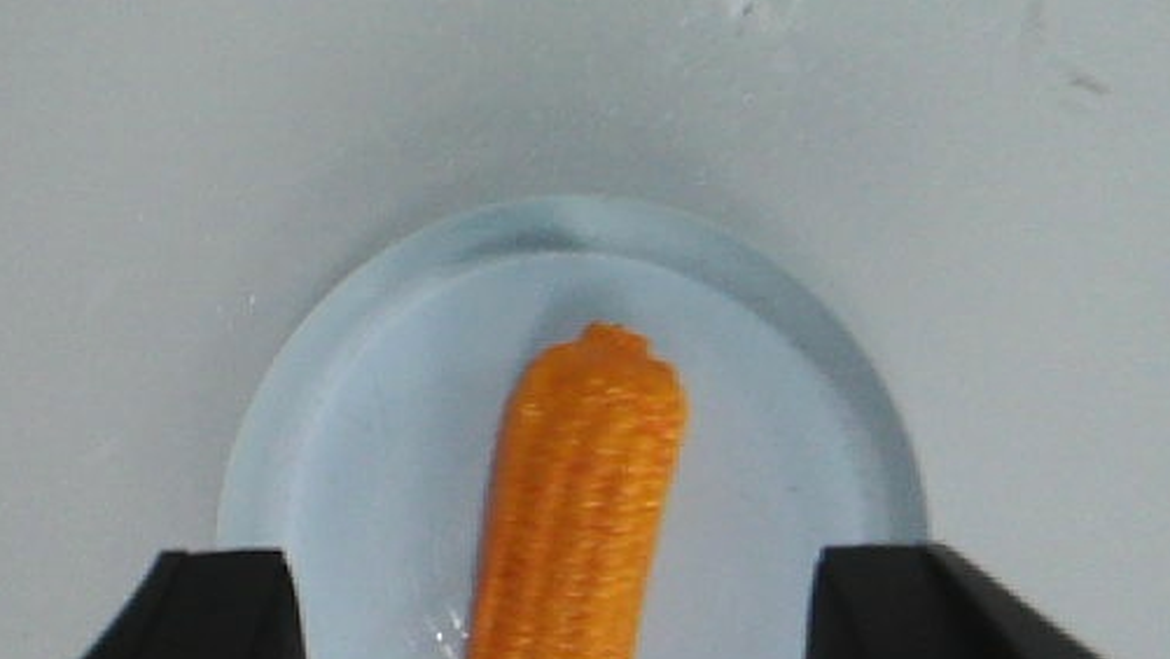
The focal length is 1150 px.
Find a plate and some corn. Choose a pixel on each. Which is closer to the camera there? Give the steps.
Plate: pixel (360, 459), depth ≈ 31.5 cm
Corn: pixel (594, 417), depth ≈ 26.8 cm
Compare the depths: 26.8 < 31.5
Answer: corn
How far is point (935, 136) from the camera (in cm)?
31.1
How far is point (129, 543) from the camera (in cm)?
32.2
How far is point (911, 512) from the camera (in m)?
0.30
